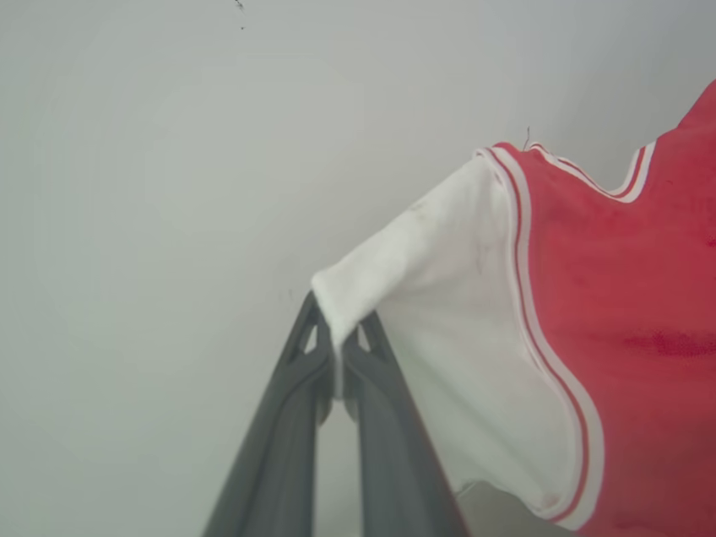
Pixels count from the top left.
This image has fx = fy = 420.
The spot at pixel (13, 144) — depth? 29.8 cm.
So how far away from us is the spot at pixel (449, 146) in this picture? 41.6 cm.
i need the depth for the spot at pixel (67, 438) 40.9 cm.
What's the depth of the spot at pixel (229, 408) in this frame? 45.8 cm.
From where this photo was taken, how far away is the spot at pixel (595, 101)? 43.8 cm.
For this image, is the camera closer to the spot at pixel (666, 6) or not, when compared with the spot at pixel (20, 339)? No.
